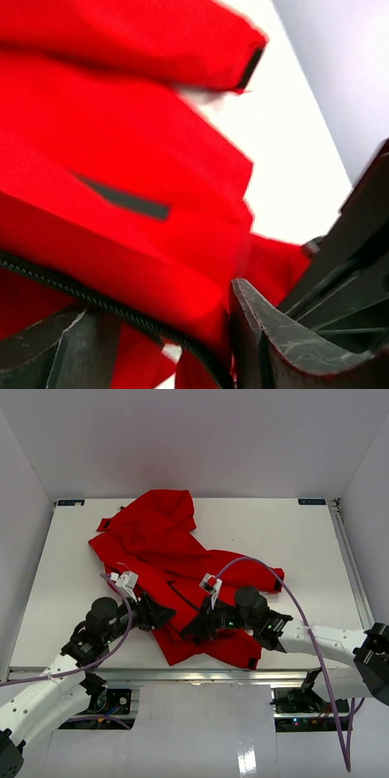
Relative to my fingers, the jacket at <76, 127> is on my left.
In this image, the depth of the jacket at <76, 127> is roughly 11.4 in.
